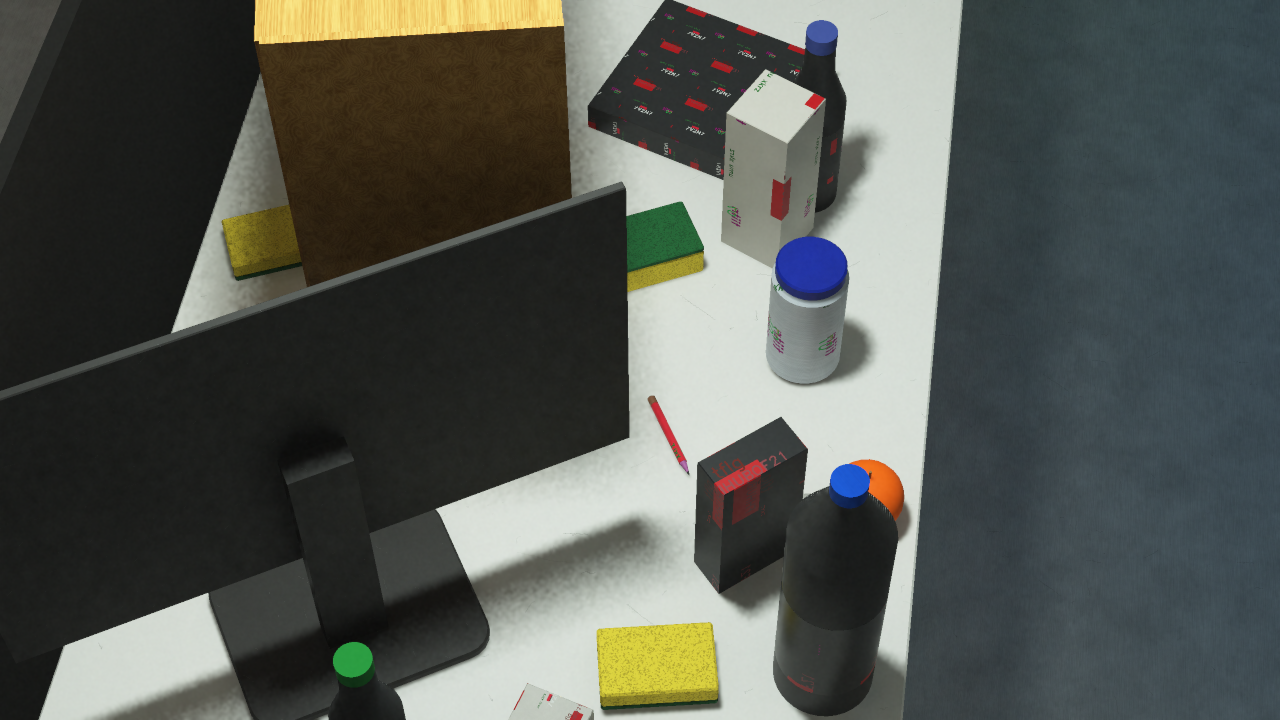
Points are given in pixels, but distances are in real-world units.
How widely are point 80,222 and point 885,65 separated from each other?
34.05 inches

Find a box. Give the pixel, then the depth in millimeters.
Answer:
(686,84), 2226 millimeters

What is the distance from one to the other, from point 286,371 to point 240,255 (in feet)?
1.81

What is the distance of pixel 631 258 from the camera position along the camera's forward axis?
2.09 m

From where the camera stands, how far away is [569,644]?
1.88 m

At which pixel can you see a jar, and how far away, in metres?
[807,309], 1.942 metres

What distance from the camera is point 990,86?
128.75 inches

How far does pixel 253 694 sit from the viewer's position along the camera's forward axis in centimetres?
184.4

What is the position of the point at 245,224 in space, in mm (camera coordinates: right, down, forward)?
(-395, -136, 2131)

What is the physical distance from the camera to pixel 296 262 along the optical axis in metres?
2.12

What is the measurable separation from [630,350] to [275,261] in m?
0.37

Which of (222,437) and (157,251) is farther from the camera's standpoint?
(157,251)

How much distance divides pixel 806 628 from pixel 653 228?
0.53 m

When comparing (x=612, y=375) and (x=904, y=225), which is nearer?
(x=612, y=375)

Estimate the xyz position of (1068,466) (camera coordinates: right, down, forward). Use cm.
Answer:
(57.7, 14.3, 286.7)

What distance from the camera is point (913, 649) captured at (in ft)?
8.88

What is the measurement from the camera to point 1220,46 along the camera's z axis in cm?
331.8

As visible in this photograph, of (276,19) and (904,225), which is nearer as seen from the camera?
(276,19)

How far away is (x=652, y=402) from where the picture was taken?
6.640ft
